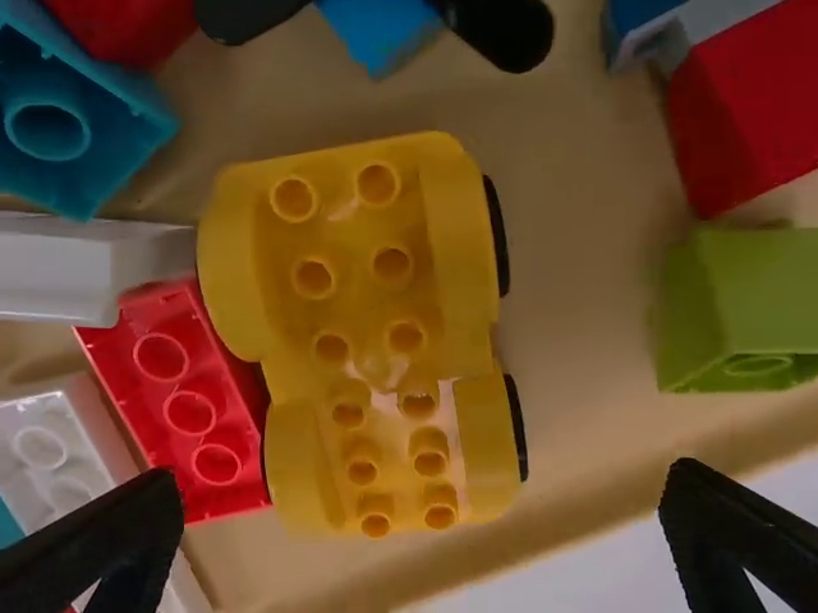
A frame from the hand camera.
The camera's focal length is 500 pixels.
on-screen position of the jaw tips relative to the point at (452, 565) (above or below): above
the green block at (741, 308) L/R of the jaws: right
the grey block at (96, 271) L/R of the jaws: left
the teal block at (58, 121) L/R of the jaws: left
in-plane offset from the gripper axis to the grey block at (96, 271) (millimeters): 58 to the left; 41 up
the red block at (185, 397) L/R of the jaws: left
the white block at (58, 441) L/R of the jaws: left
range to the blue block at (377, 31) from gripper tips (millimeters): 86
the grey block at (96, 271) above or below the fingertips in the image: above
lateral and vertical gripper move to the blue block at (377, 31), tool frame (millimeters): 8 to the left; 79 up
